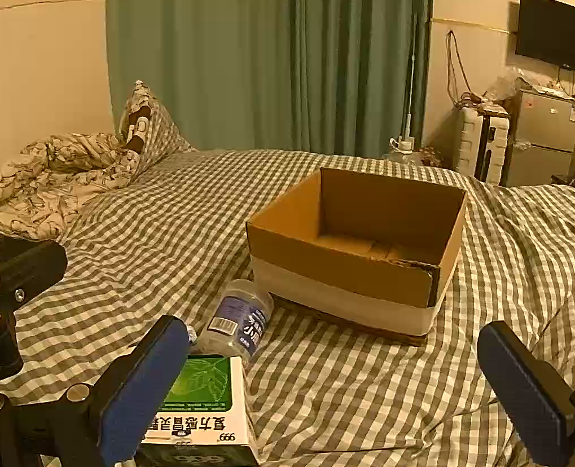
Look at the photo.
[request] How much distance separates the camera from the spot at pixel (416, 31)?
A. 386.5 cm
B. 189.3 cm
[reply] B
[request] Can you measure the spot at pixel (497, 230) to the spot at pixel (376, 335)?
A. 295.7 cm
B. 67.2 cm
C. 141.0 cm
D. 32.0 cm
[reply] D
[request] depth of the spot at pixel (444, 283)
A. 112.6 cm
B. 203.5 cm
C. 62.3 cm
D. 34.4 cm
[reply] D
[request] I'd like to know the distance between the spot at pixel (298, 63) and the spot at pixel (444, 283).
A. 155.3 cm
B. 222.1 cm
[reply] B
